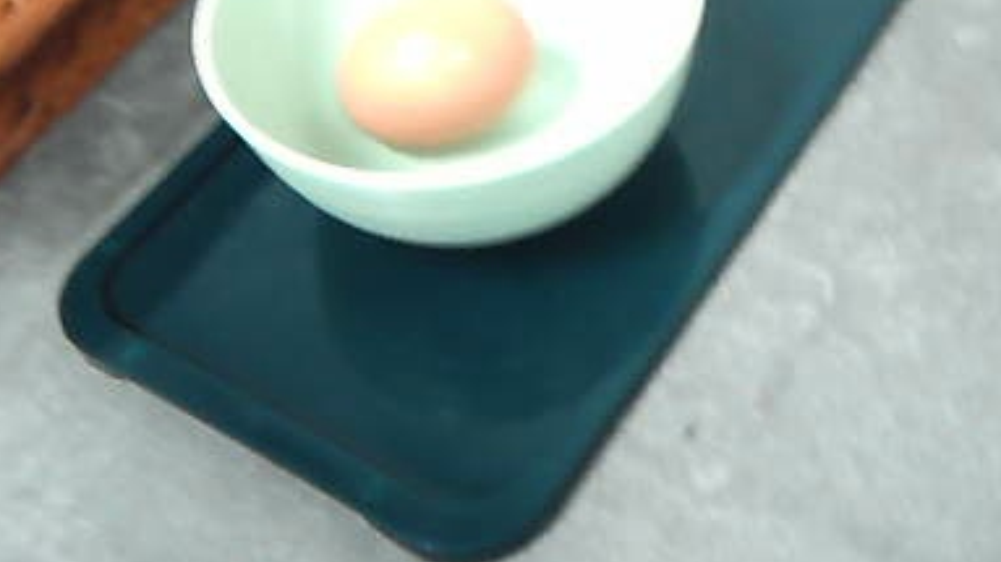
Would you mind estimating how wide the egg at <435, 71> is?
Answer:
2.2 inches
